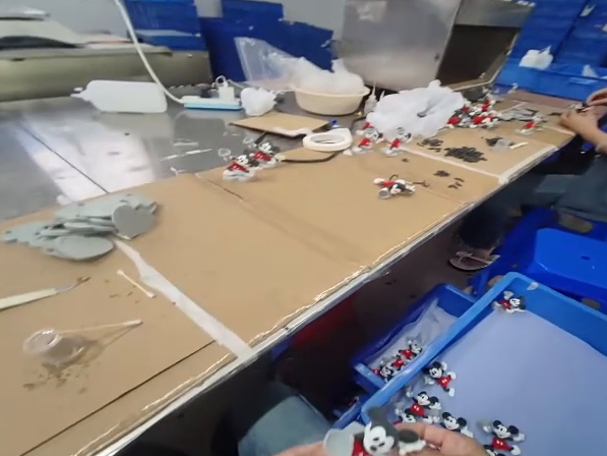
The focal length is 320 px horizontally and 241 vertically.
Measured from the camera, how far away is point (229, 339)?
0.32 metres

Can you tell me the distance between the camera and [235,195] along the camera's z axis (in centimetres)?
56.9

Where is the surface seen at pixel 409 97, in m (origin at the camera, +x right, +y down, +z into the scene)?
(0.291, -0.461, 0.859)

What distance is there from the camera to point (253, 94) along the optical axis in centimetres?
93.0

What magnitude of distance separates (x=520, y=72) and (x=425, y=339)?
1640 mm

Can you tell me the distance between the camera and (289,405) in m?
0.44

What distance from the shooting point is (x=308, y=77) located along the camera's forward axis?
960 mm

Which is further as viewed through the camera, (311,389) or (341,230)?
(311,389)

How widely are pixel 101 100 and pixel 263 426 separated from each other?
1.03 m

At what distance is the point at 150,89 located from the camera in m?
0.89

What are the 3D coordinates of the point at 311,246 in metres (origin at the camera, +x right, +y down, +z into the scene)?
(0.014, 0.037, 0.454)

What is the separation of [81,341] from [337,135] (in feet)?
2.32

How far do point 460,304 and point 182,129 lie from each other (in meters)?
1.08

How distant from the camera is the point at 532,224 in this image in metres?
1.11

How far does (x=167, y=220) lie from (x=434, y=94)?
83.3 cm

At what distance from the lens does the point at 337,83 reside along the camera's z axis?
95.8 centimetres

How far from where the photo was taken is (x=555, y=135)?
2.984ft

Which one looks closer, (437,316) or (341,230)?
(341,230)

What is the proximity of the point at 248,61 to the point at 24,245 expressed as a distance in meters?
0.89

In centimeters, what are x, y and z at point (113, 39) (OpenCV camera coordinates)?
(-64.1, -84.9, 120.4)
